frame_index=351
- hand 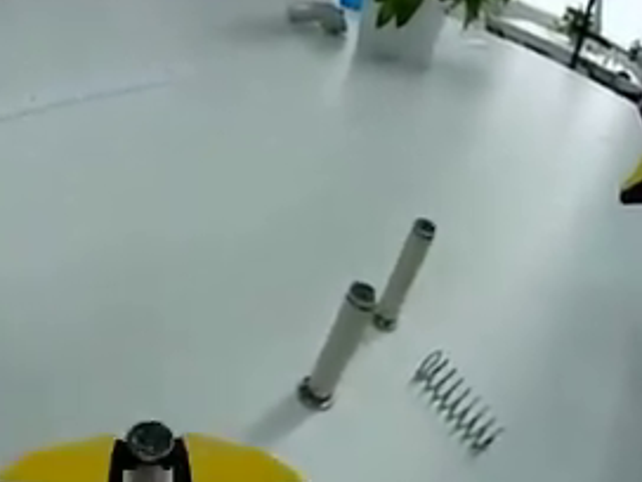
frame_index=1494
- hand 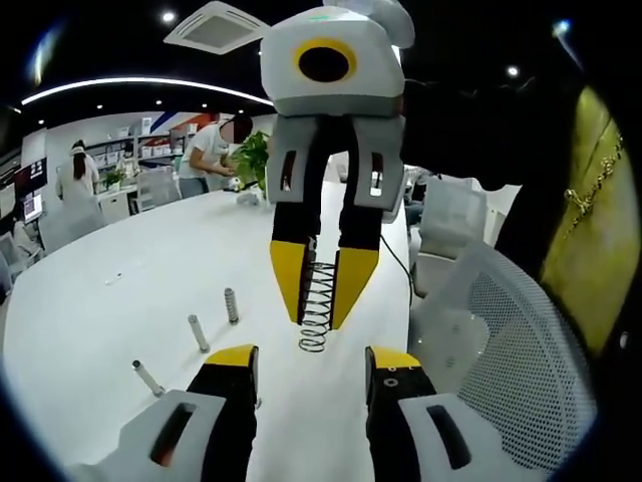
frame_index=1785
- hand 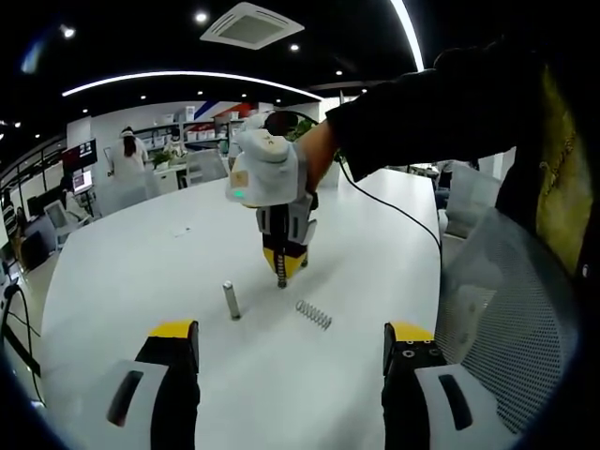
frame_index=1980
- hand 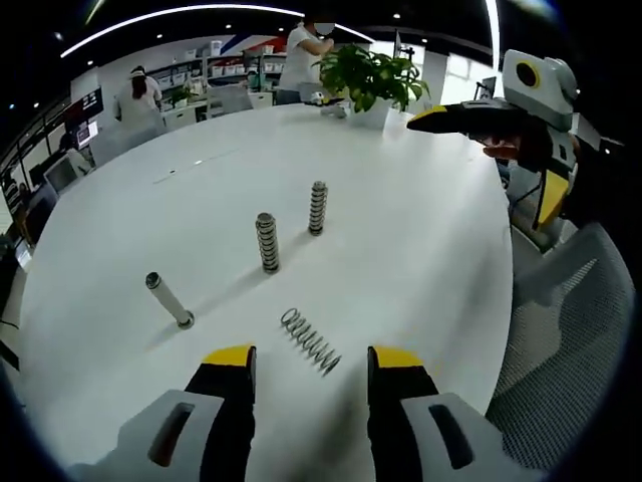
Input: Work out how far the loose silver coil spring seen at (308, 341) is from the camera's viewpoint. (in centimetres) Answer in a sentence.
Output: In camera coordinates, the loose silver coil spring seen at (308, 341) has a depth of 15 centimeters.
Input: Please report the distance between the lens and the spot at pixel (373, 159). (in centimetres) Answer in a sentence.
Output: The spot at pixel (373, 159) sits 42 centimeters from the camera.
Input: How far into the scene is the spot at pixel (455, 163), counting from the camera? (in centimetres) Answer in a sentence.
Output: From where the picture was taken, the spot at pixel (455, 163) is about 52 centimeters away.
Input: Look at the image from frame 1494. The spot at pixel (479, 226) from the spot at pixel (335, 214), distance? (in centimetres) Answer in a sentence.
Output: The spot at pixel (479, 226) and the spot at pixel (335, 214) sit about 100 centimeters from each other.
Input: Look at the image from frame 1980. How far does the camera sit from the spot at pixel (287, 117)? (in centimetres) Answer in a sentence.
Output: The picture puts the spot at pixel (287, 117) at a depth of 72 centimeters.
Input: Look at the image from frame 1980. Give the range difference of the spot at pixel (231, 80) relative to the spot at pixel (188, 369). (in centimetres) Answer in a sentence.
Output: Along the optical axis, the spot at pixel (231, 80) lies beyond the spot at pixel (188, 369) by 322 centimeters.
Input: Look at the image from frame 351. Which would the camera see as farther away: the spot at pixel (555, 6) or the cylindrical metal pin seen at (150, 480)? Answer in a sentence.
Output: Checking the spot at pixel (555, 6) against the cylindrical metal pin seen at (150, 480), the farther from the camera turns out to be the spot at pixel (555, 6).
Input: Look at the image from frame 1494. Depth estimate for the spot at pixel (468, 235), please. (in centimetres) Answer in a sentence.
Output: From where the picture was taken, the spot at pixel (468, 235) is about 111 centimeters away.
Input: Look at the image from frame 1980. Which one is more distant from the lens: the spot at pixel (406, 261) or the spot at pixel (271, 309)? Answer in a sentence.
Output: When the spot at pixel (406, 261) and the spot at pixel (271, 309) are compared by camera distance, the farther is the spot at pixel (406, 261).
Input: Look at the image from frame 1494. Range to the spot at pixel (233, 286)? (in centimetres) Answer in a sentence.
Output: Seen from the camera, the spot at pixel (233, 286) lies at a depth of 37 centimeters.
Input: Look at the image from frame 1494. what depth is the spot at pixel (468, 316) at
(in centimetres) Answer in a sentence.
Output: In camera coordinates, the spot at pixel (468, 316) has a depth of 21 centimeters.
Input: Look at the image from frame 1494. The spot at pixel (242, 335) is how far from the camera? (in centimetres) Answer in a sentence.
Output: The spot at pixel (242, 335) appears at a camera distance of 27 centimeters.
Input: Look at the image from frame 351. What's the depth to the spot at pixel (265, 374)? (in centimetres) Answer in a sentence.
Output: The z-distance from the camera to the spot at pixel (265, 374) is 21 centimeters.
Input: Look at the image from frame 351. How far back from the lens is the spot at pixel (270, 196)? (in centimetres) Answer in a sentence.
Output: The range from the camera to the spot at pixel (270, 196) is 33 centimeters.
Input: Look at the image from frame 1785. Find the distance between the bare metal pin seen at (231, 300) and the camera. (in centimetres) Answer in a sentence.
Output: From the lens, the bare metal pin seen at (231, 300) is about 22 centimeters away.
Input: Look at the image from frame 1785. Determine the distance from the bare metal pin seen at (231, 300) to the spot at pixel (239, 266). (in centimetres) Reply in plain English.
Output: Straight-line distance, the bare metal pin seen at (231, 300) to the spot at pixel (239, 266): 13 centimeters.
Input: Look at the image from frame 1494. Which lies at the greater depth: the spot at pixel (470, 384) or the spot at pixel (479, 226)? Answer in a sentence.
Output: Of the spot at pixel (470, 384) and the spot at pixel (479, 226), the more remote from the camera is the spot at pixel (479, 226).
